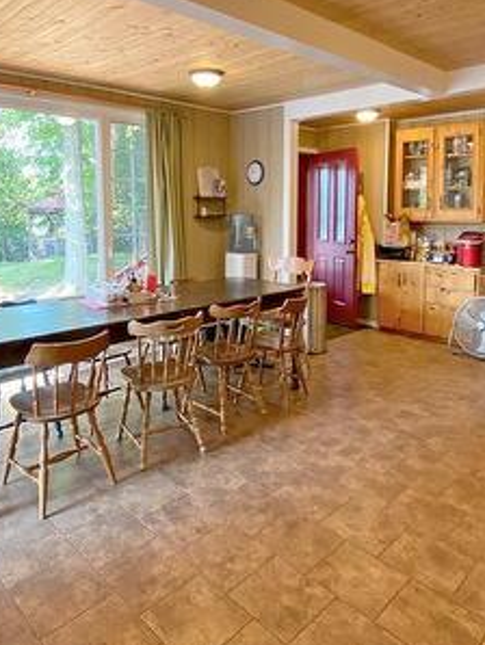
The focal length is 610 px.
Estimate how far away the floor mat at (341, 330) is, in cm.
686.7
